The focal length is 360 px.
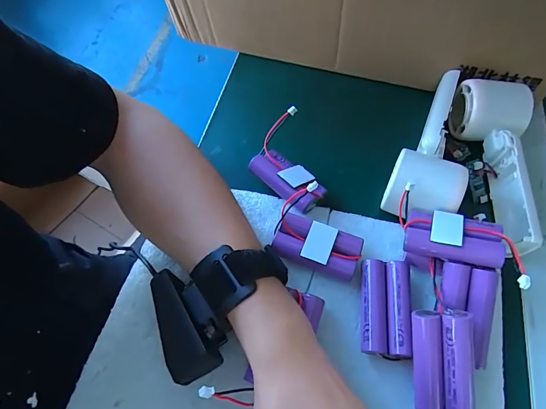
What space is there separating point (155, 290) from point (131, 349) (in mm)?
46

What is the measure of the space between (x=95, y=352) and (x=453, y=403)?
0.784ft

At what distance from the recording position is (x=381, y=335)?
0.241m

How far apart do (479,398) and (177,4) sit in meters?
0.438

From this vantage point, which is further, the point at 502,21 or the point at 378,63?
the point at 378,63

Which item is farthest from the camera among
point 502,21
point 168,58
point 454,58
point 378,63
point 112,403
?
point 168,58

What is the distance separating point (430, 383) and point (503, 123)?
0.235 meters

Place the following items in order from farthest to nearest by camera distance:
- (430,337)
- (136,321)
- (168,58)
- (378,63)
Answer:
(168,58) > (378,63) > (136,321) > (430,337)

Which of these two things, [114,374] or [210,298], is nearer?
[210,298]

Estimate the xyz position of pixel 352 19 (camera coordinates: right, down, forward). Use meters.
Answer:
(0.086, -0.200, 0.383)

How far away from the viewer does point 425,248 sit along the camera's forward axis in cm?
24.8

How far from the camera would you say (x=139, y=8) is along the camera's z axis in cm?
158.3

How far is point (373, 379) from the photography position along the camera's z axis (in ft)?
0.810

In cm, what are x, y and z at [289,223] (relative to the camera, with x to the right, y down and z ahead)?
(1.4, 1.5, 27.9)

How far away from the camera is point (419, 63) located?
391 millimetres

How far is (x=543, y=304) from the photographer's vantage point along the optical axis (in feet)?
0.874

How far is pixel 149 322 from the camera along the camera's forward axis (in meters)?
0.269

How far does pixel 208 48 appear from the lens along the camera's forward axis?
1439 millimetres

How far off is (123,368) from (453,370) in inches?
8.51

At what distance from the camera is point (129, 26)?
63.59 inches

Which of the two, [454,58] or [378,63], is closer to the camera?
[454,58]

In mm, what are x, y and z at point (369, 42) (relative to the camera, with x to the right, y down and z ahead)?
(109, -184, 400)

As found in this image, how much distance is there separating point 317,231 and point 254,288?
0.081 meters
